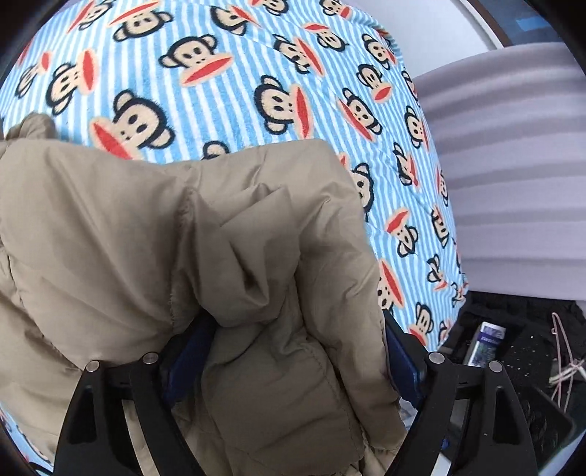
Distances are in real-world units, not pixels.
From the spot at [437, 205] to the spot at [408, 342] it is 0.361 metres.
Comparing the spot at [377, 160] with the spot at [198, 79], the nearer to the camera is the spot at [198, 79].
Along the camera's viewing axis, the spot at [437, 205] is 0.349 metres out.
